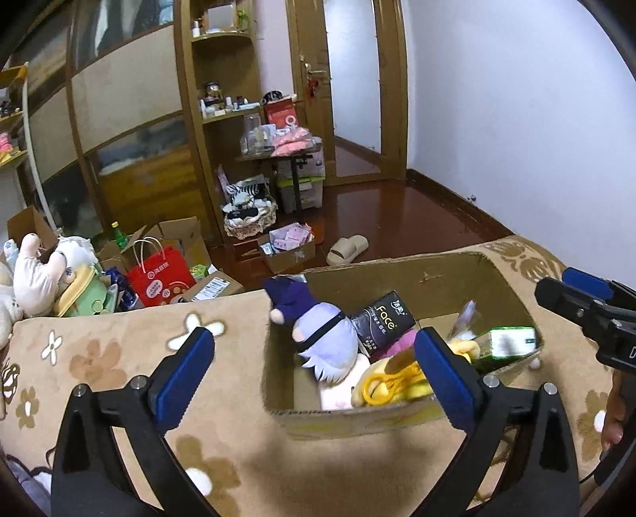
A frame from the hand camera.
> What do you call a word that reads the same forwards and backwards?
It is called a palindrome.
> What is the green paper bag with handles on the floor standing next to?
The paper bag with handles is red, not green, and it stands next to cardboard boxes.
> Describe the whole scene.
An open cardboard box holding a plush toy and assorted small items sits on a beige blanket with a flower pattern, with black and blue gripper jaws in front. Behind it are more plush toys, a red bag, cardboard boxes and a pair of slippers on a shiny reddish-brown floor. Shelves, a wooden door with a glass panel and a white wall are in the background.
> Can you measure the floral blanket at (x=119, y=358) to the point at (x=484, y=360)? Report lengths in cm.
48.2 cm
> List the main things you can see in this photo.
Cardboard boxes, plush toys, flowered blanket, red bag, slippers, shelves, door, gripper jaws
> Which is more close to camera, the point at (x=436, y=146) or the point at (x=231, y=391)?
The point at (x=231, y=391)
